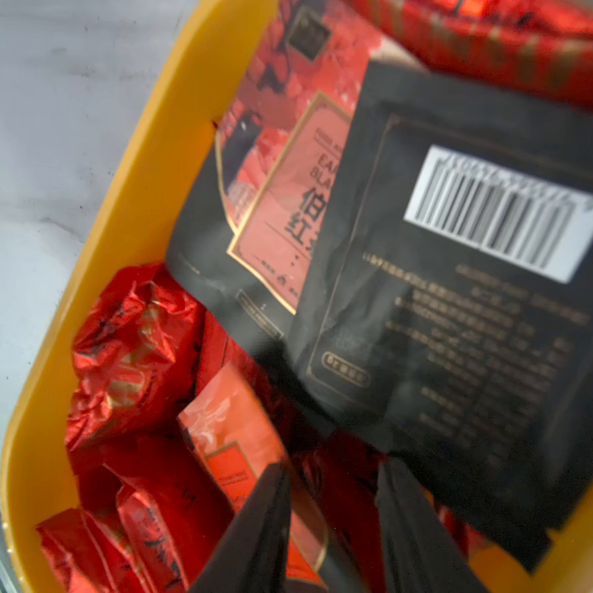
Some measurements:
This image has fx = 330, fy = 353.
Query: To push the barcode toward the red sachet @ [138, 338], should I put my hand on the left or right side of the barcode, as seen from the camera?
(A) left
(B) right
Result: B
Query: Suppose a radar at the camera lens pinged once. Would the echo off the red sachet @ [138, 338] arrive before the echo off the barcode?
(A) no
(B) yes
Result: A
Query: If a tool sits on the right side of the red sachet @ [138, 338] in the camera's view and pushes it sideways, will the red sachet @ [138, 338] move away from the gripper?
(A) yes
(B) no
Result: A
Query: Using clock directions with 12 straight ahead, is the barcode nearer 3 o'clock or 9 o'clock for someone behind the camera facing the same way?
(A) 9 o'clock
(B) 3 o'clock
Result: B
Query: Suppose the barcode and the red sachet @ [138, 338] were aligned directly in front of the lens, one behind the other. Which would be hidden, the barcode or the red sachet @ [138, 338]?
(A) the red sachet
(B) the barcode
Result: A
